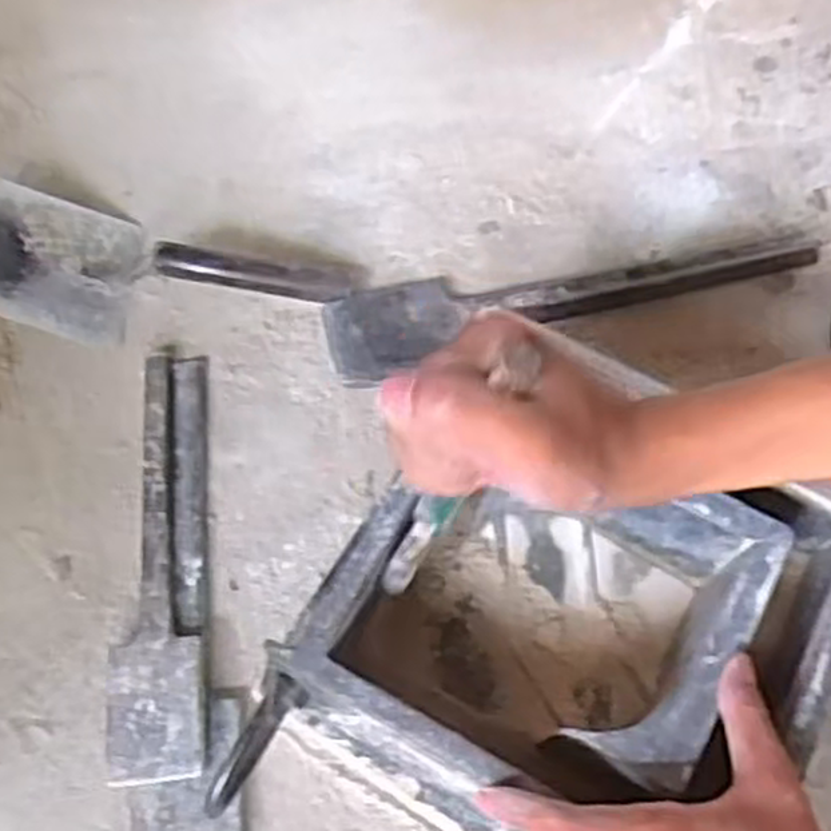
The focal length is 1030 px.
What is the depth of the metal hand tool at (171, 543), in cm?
64.2
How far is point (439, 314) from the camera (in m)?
0.693
